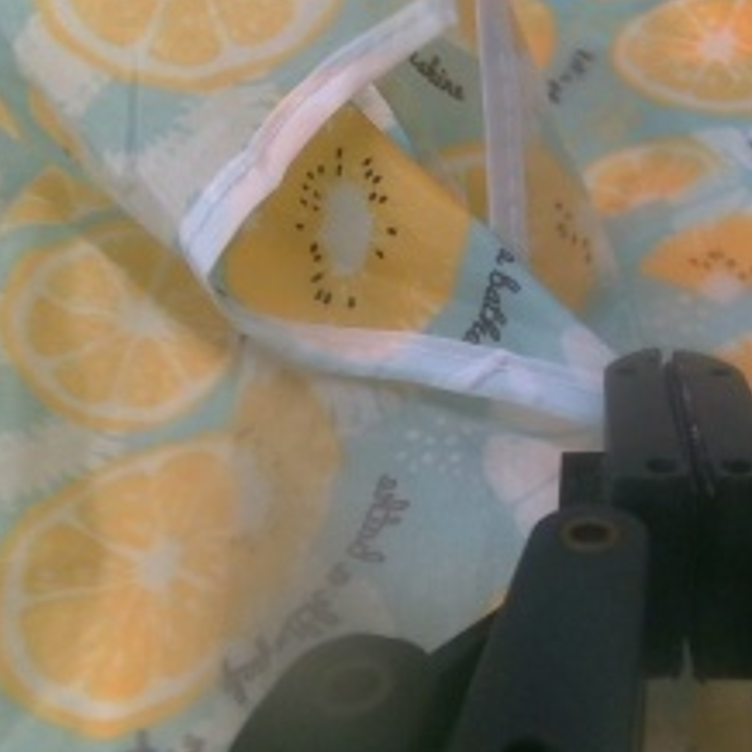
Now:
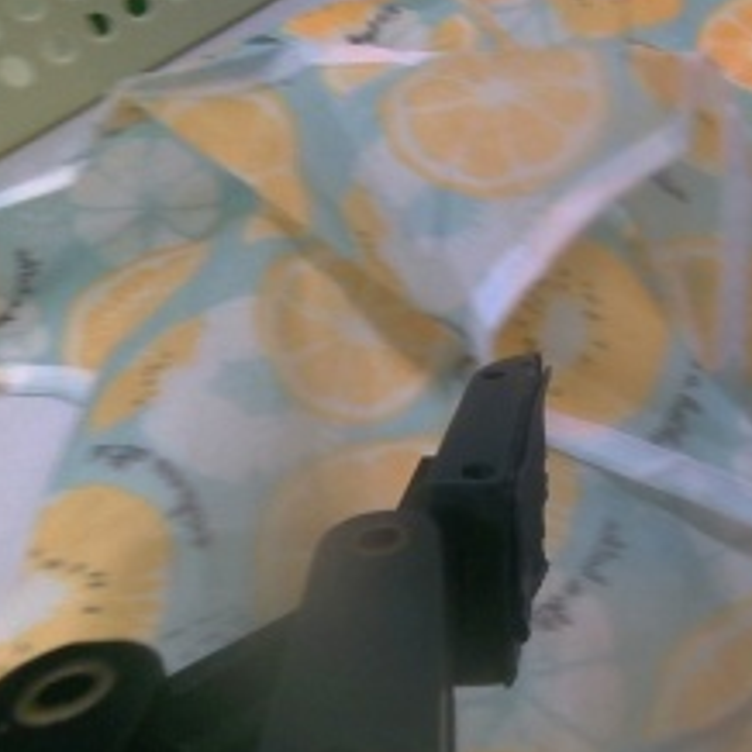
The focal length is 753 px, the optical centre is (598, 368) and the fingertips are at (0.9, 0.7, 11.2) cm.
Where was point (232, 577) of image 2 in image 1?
out of view
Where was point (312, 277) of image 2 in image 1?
[89, 264]
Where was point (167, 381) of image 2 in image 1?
out of view
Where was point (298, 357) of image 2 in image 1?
[61, 360]
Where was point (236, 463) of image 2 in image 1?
out of view
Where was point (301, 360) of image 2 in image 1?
[66, 363]
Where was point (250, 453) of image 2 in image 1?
out of view
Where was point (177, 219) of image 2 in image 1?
out of view
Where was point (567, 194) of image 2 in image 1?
[304, 81]
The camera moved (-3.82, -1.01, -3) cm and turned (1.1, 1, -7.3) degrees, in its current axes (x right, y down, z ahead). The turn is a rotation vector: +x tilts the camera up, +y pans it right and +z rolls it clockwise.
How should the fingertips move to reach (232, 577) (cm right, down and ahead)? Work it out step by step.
Same point in image 1: out of view, so can't triangulate
Estimated depth: about 15.2 cm
Right of the camera = (x - centre x) * depth / focal length = (232 - 598) * 15.2 / 753 = -7.4 cm
Down from the camera = (y - centre y) * depth / focal length = (577 - 368) * 15.2 / 753 = 4.2 cm
Offset = (right, down, depth) - fingertips = (-7.4, 4.2, 15.2) - (0.9, 0.7, 11.2) = (-8.3, 3.5, 4.0) cm
Between the fingers? no
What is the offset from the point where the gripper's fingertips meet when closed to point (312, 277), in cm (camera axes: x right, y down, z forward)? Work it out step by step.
Same point in image 1: (89, 264)
Lens distortion: small
Without the rotation = (89, 264) rotated by (-1.1, -1, 7.3) degrees = (88, 212)
Parallax in x = 88 - 312 = -224 px
Pixels from centre = 88 - 598 = -510 px
Depth = (focal length * move right - pixels from centre * move ahead) / parallax = (753 * (-3.82) - (-510) * (-3)) / (-224) = (-2876.46 - 1530) / (-224) = -4406.46 / (-224) = 19.7 cm
Right of the camera = (x - centre x) * depth / focal length = (312 - 598) * 19.7 / 753 = -7.5 cm
Down from the camera = (y - centre y) * depth / focal length = (277 - 368) * 19.7 / 753 = -2.4 cm
Offset = (right, down, depth) - fingertips = (-7.5, -2.4, 19.7) - (0.9, 0.7, 11.2) = (-8.4, -3.1, 8.5) cm
Between the fingers? no
